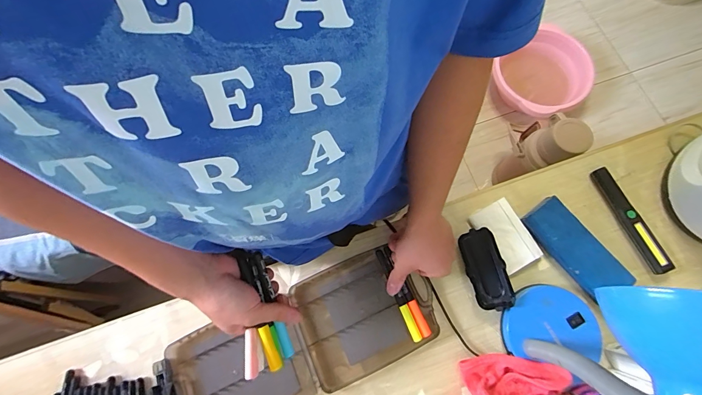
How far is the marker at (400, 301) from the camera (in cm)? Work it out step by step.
Edges: (380, 248), (420, 341)
True size parallel to the image plane ≈ 14.6 cm
Apparent size = √((420 - 380)² + (341 - 248)²) = 101 px
Focal length ≈ 340 px
Depth = focal length × true size / apparent size = 340 × 14.6 / 101 = 49.1 cm
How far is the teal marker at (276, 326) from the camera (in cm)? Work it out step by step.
Edges: (254, 252), (290, 358)
True size parallel to the image plane ≈ 13.2 cm
Apparent size = √((290 - 254)² + (358 - 252)²) = 112 px
Depth = focal length × true size / apparent size = 340 × 13.2 / 112 = 40.1 cm
